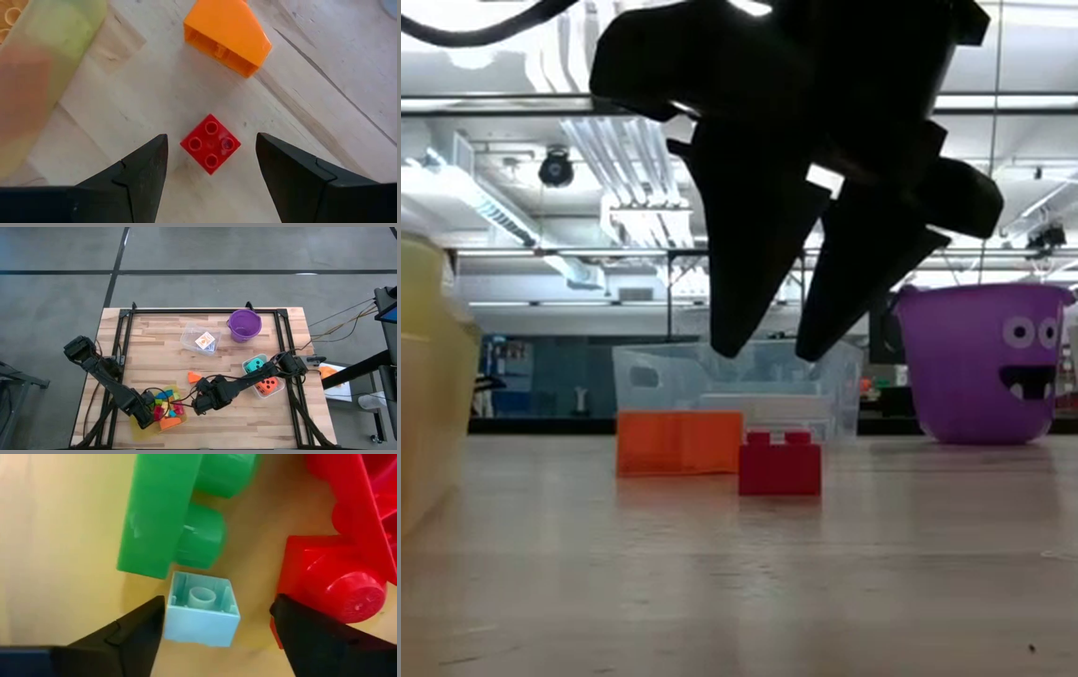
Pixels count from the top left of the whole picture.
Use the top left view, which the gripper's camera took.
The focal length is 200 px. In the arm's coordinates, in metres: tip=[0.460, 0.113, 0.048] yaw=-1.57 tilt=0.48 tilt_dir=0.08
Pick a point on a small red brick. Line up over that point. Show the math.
Small red brick: at (211, 144)
Going straight down, the gripper lands at: (215, 142)
Gap right in the picture ~ -0.003 m
Gap up in the picture ~ -0.001 m
Picture right, in the arm's axes = (cos(yaw), sin(yaw)) = (cos(-1.57), sin(-1.57)) = (0.001, -1.000)
Picture up, in the arm's axes = (-sin(yaw), cos(yaw)) = (1.000, 0.001)
Move = gap right * picture right + gap up * picture up = -0.003 * (0.001, -1.000) + (-0.001) * (1.000, 0.001) = (-0.001, 0.003) m
New position = tip + move = (0.460, 0.113) + (-0.001, 0.003) = (0.459, 0.116) m
Length of the move = sqrt((-0.001)**2 + 0.003**2) = 0.003 m
Lined up to begin with (within 0.02 m)? 0.003 < 0.02, so yes
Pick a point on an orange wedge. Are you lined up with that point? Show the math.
Orange wedge: at (229, 34)
Going straight down, the gripper lands at: (215, 142)
Gap right in the picture ~ 0.010 m
Gap up in the picture ~ 0.075 m
Picture right, in the arm's axes = (cos(yaw), sin(yaw)) = (cos(-1.57), sin(-1.57)) = (0.001, -1.000)
Picture up, in the arm's axes = (-sin(yaw), cos(yaw)) = (1.000, 0.001)
Move = gap right * picture right + gap up * picture up = 0.010 * (0.001, -1.000) + 0.075 * (1.000, 0.001) = (0.075, -0.010) m
New position = tip + move = (0.460, 0.113) + (0.075, -0.010) = (0.535, 0.103) m
Length of the move = sqrt(0.075**2 + (-0.010)**2) = 0.076 m
Lined up (within 0.02 m)? 0.076 >= 0.02, so no
